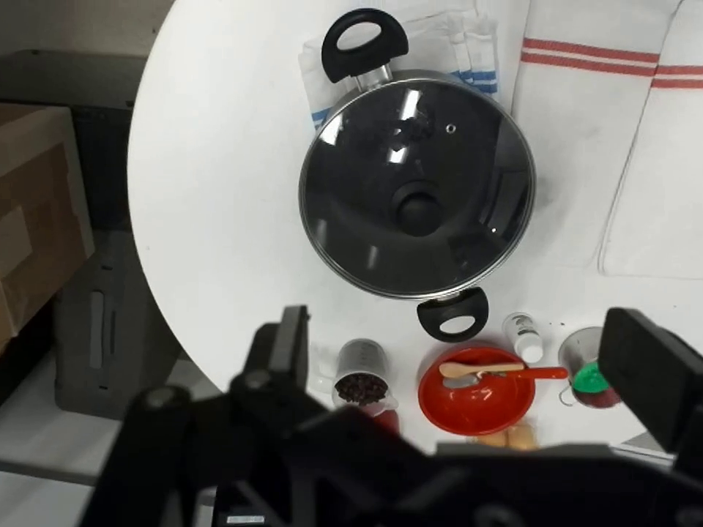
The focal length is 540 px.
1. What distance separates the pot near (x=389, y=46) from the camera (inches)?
20.1
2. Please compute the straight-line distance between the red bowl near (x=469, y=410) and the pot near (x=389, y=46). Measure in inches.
22.0
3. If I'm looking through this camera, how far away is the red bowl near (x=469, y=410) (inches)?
32.6
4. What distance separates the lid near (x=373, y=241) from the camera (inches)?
23.7
